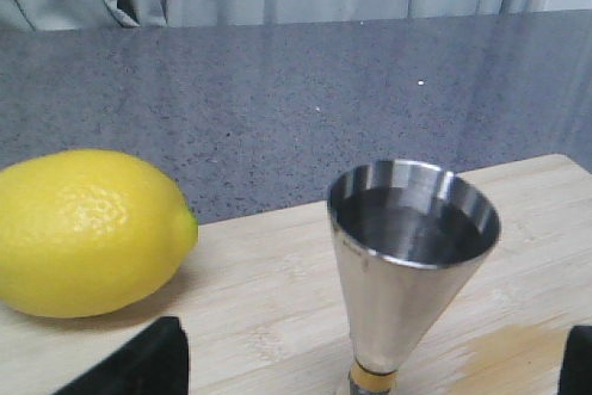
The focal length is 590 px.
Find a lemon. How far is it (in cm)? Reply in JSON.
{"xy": [97, 227], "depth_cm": 21.7}
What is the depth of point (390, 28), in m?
0.681
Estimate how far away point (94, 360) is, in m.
0.234
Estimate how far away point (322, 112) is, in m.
0.482
